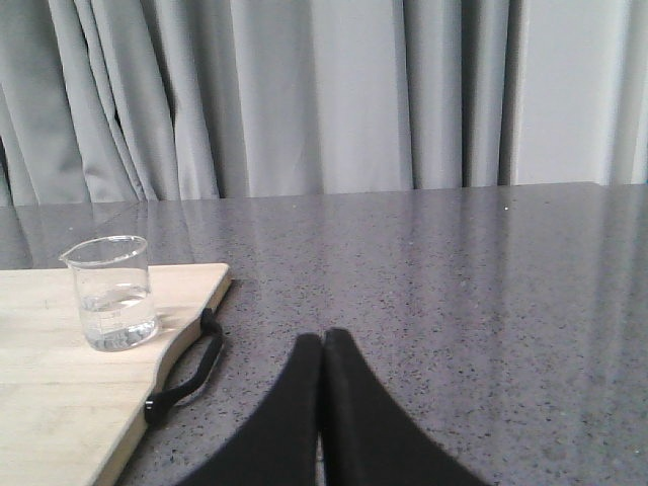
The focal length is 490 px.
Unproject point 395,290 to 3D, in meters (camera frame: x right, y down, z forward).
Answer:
(0.056, 0.048, 0.410)

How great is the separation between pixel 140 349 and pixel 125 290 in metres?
0.039

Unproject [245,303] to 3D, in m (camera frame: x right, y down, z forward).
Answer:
(-0.067, 0.057, 0.401)

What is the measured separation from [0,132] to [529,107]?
770 mm

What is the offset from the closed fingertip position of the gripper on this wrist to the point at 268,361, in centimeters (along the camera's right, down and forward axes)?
(-3.8, 5.1, 20.0)

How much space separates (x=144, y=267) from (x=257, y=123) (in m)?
0.440

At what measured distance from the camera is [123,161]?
2.445 ft

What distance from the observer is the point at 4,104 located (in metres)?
0.727

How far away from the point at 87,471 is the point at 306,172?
57.6cm

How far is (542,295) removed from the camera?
1.269ft

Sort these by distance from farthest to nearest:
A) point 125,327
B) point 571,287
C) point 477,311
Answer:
point 571,287
point 477,311
point 125,327

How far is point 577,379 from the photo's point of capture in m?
0.284

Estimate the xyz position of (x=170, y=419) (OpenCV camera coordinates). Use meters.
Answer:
(-0.085, 0.101, 0.269)

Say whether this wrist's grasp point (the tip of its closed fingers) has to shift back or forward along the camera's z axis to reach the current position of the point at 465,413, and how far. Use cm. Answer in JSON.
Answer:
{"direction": "forward", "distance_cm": 14.4}

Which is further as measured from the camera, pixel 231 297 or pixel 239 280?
pixel 239 280

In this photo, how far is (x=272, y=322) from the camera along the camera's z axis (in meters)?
0.368

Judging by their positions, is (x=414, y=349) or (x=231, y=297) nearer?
(x=414, y=349)

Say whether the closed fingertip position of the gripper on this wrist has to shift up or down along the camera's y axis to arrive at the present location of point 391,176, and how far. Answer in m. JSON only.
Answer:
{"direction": "up", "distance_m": 0.114}

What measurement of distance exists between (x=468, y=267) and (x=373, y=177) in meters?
0.320

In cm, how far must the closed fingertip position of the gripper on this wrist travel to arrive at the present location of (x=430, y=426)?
16.0

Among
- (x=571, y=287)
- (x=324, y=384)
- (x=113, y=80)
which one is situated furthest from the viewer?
(x=113, y=80)

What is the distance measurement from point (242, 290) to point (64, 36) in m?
0.498

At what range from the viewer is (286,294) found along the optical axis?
1.358 ft

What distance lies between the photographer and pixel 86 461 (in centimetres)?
21.9

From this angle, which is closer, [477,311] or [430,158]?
[477,311]

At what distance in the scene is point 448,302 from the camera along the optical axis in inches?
15.07

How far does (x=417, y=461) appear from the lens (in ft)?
0.221
